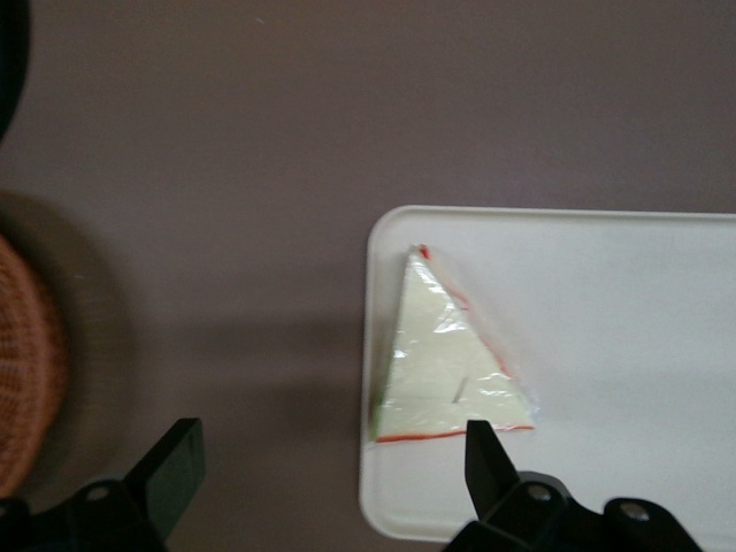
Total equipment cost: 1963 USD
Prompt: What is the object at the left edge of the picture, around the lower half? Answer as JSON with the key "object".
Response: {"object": "woven basket"}

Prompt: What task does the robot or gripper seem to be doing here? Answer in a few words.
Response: Handling a wrapped triangular food item

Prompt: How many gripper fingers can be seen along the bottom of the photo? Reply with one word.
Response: Two

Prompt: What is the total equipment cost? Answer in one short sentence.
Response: The total equipment cost is 1963 USD.

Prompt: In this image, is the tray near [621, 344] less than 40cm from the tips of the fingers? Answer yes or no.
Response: Yes

